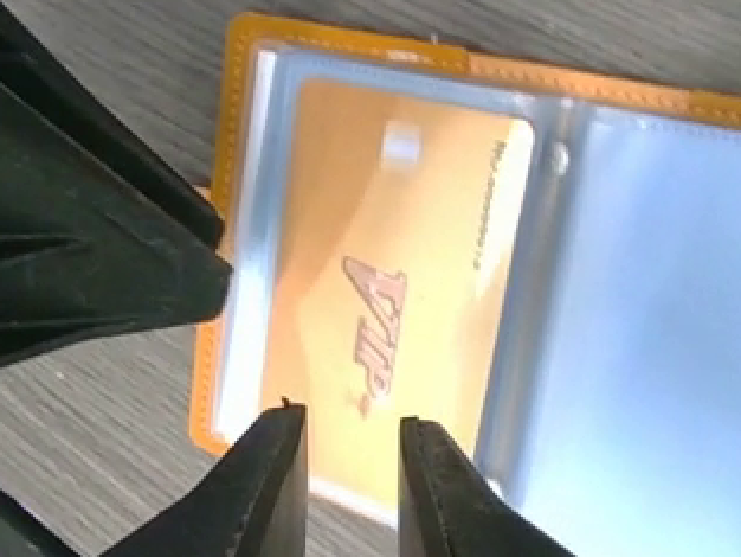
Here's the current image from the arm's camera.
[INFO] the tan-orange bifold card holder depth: 18.7 cm.
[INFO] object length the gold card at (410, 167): 8.5 cm.
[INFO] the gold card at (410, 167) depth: 20.3 cm.
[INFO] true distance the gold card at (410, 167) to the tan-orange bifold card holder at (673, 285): 5.6 cm.
